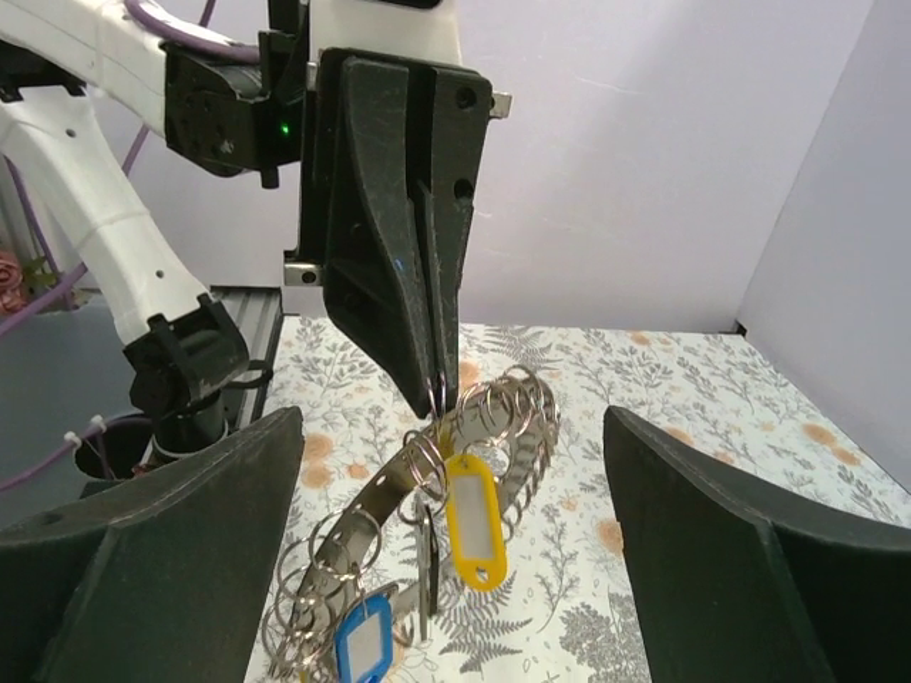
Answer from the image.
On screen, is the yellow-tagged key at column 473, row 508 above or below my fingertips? below
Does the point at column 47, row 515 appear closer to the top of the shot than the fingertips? no
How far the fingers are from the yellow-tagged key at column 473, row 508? roughly 4.0cm
